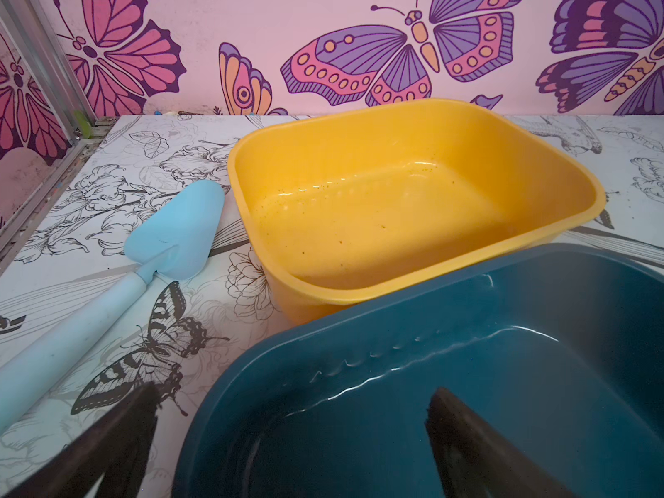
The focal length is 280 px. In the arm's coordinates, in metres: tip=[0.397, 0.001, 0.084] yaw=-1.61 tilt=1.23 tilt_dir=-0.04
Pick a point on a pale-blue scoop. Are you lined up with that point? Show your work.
Pale-blue scoop: pixel (102, 302)
Going straight down, the gripper lands at: (293, 448)
Error right in the image ≈ -0.125 m
Error up in the image ≈ 0.071 m
Image right, in the arm's axes = (cos(yaw), sin(yaw)) = (cos(-1.61), sin(-1.61)) = (-0.039, -0.999)
Image up, in the arm's axes = (-sin(yaw), cos(yaw)) = (0.999, -0.039)
Move = error right × image right + error up × image up = -0.125 × (-0.039, -0.999) + 0.071 × (0.999, -0.039) = (0.076, 0.122) m
Target = tip + move = (0.397, 0.001) + (0.076, 0.122) = (0.473, 0.123) m
Length of the move = √(0.076² + 0.122²) = 0.144 m
Lined up (within 0.02 m)? 0.144 ≥ 0.02, so no
